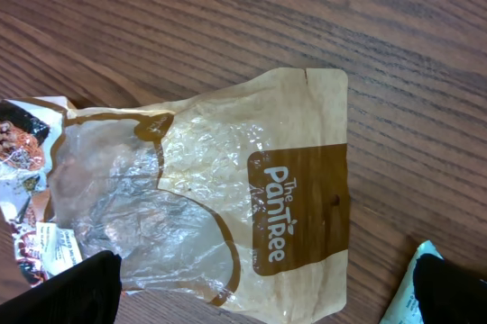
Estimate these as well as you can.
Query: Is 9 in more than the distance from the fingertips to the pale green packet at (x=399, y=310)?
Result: yes
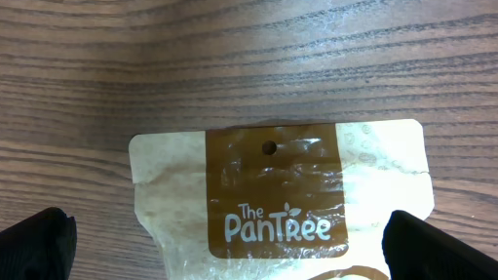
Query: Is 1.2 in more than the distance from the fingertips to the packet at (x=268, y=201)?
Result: no
